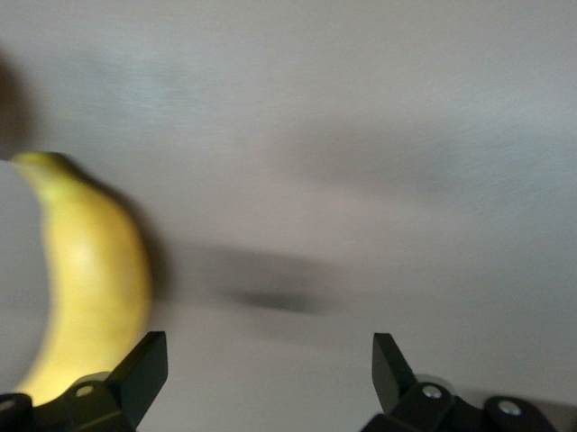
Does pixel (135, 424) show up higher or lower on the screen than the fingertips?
Pixel (135, 424) is lower in the image.
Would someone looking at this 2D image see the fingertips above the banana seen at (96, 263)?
No.
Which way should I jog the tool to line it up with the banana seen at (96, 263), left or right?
Hmm, left.
